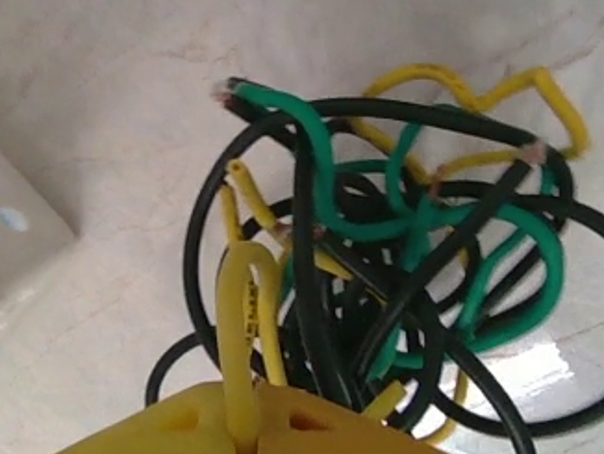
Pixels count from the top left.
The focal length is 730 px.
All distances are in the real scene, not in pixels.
**How far is the spot at pixel column 460, row 380 to the spot at pixel column 549, row 60?**
I get 0.078 metres.

**How far is the spot at pixel column 113, row 327 to the spot at pixel column 160, row 221?**
I get 0.036 metres.

**How far is the spot at pixel column 414, row 280 to the spot at pixel column 21, row 356?**
I get 0.138 metres.

**Where along the depth axis is the spot at pixel column 460, row 380, counting from the camera?**
Looks like 0.181 metres.

**Let me know the depth of the spot at pixel column 377, row 2.**
That's 0.175 metres.

**How far away from the viewer does the spot at pixel column 549, row 60 sit?**
It's roughly 0.171 metres from the lens.

**Which is further into the scene, the spot at pixel column 113, row 327 or the spot at pixel column 414, row 280?**
The spot at pixel column 113, row 327 is deeper.

